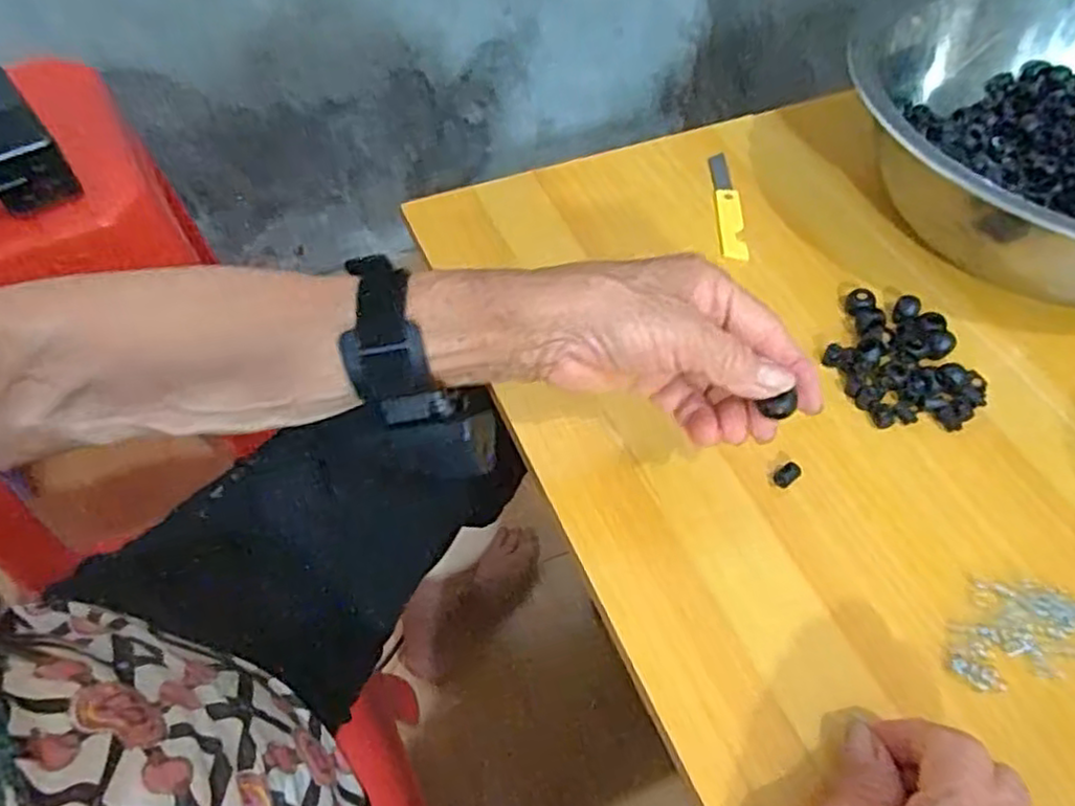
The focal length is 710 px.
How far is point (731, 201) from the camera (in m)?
0.511
